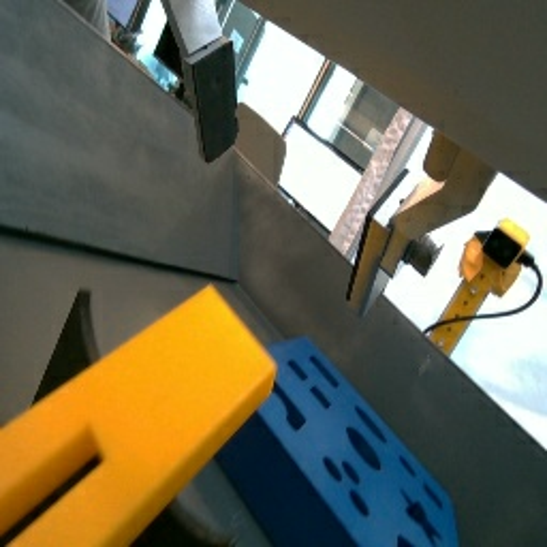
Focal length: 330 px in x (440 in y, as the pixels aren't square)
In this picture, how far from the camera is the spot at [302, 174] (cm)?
Its depth is about 245.2 centimetres.
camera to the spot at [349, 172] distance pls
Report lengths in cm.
That's 234.8 centimetres.
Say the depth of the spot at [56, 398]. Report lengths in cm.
I'd say 13.3 centimetres.
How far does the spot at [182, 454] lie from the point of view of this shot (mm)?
It's about 130 millimetres away.
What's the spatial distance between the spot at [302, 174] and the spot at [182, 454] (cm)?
Best guess: 241.6 centimetres.
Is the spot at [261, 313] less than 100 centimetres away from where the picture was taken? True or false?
True
